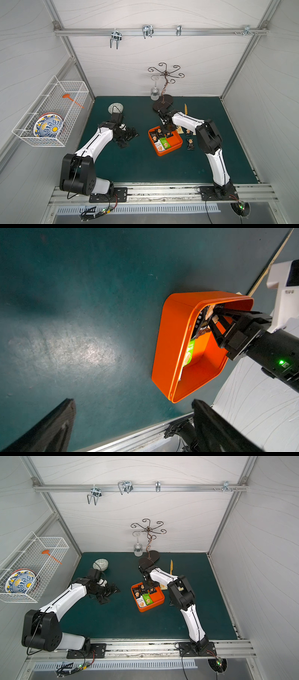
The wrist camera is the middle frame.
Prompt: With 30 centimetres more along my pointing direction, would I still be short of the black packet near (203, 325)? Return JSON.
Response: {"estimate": false}

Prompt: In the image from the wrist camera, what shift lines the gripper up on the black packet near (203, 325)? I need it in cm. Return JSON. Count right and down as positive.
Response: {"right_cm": 12.6, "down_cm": -0.2}

